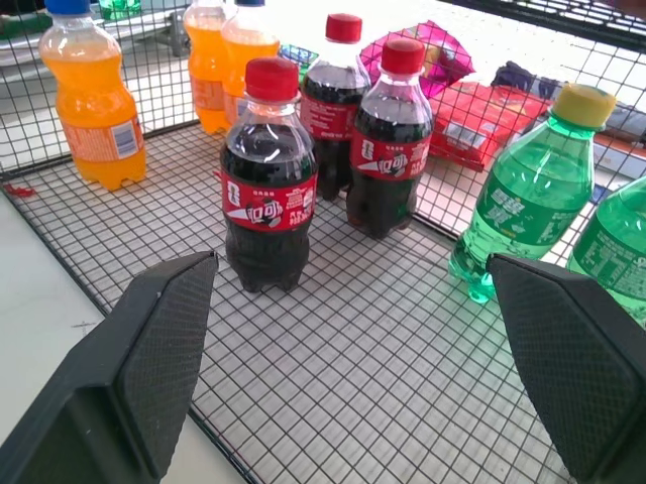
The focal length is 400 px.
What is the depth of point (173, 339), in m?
0.073
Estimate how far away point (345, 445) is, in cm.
22.3
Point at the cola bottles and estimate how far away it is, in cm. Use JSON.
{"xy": [266, 192], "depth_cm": 23.9}
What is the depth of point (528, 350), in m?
0.084
